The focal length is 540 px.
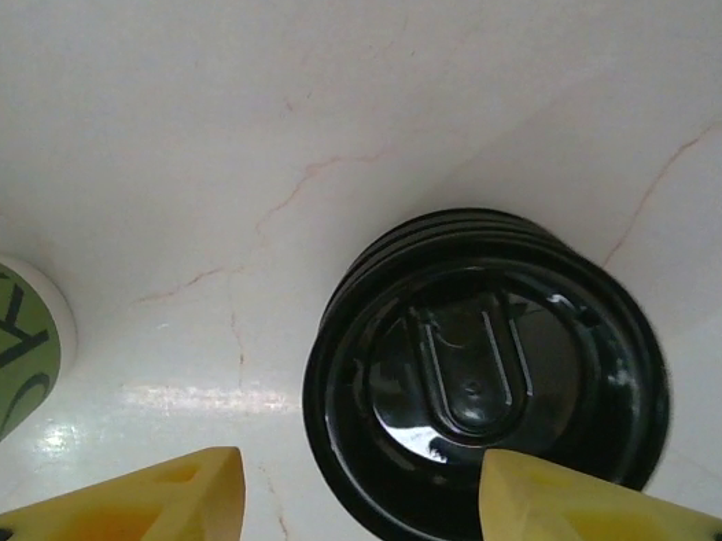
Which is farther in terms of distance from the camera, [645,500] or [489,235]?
[489,235]

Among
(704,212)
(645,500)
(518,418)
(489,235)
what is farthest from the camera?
(704,212)

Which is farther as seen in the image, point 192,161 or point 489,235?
point 192,161

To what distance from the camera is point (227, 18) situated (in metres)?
0.176

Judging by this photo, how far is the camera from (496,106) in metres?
0.175

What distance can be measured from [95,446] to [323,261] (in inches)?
4.95

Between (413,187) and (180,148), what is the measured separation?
8.2cm

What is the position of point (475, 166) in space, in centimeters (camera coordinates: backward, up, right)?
(-18.0, 3.4, 3.8)

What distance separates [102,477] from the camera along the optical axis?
0.222m

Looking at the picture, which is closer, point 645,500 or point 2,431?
point 645,500

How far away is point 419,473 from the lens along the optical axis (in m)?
0.152

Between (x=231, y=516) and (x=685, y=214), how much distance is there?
0.551 ft

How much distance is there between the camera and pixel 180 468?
0.081 m

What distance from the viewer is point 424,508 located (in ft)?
0.478

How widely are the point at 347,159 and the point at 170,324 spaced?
0.091 m

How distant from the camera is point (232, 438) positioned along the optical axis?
0.212 metres

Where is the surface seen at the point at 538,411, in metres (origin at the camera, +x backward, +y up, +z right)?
(-0.155, -0.041, 0.051)

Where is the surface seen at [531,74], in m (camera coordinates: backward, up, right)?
(-0.172, 0.062, 0.054)

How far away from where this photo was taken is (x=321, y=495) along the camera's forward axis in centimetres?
21.5

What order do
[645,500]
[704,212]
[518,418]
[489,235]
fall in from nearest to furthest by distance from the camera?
[645,500], [489,235], [518,418], [704,212]

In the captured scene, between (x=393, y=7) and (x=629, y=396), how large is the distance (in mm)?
133

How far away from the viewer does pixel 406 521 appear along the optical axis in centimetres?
14.2

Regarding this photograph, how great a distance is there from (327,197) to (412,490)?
0.322 ft
